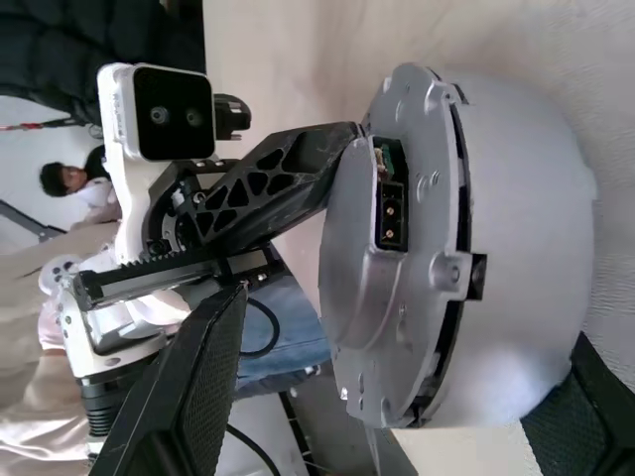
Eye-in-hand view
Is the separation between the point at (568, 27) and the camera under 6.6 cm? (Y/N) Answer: N
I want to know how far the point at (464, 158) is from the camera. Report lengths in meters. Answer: Close to 0.067 m.
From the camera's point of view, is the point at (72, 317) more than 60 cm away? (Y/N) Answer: N
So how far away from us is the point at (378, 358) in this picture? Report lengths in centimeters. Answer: It's 8.9 cm away.
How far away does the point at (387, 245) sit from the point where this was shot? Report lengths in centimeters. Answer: Somewhere near 8.1 cm.
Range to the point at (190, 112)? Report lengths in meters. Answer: It's 0.170 m away.
